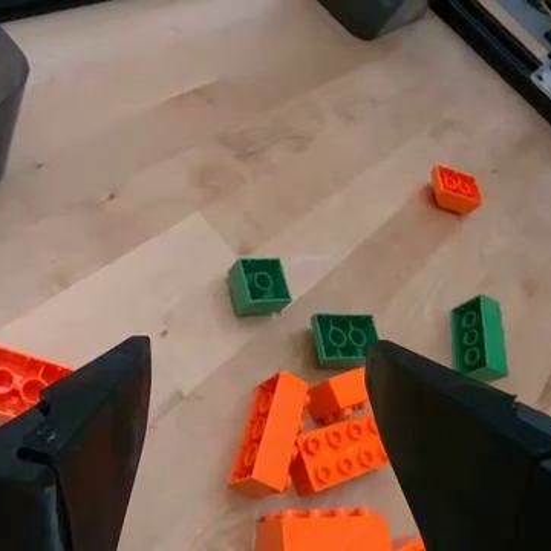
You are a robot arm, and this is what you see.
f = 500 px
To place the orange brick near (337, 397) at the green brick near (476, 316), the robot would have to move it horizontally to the right in the image.
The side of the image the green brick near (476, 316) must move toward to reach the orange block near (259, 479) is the left.
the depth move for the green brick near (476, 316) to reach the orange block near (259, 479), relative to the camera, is closer
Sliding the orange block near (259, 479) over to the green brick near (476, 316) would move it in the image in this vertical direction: up.
